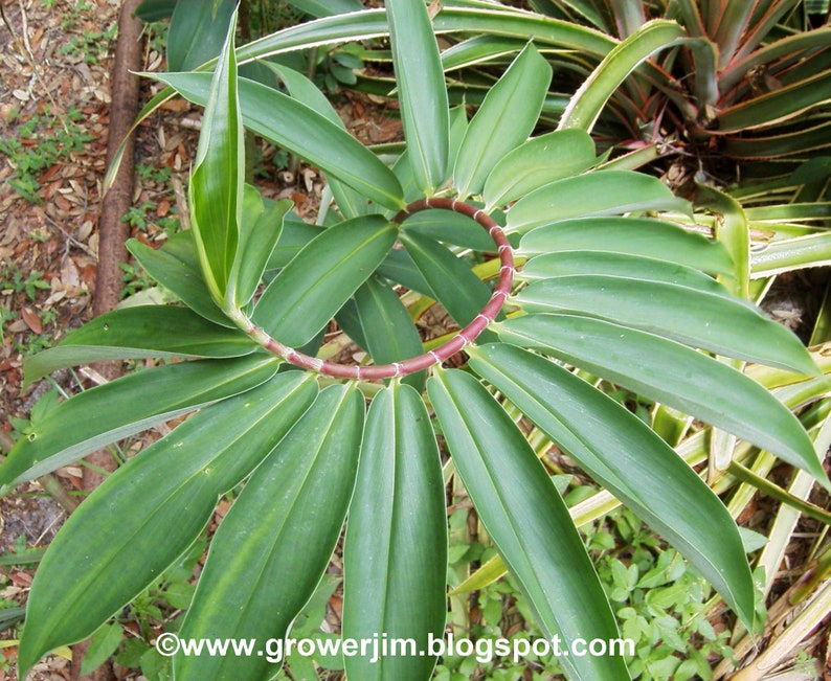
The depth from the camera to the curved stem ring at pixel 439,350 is 25 in.
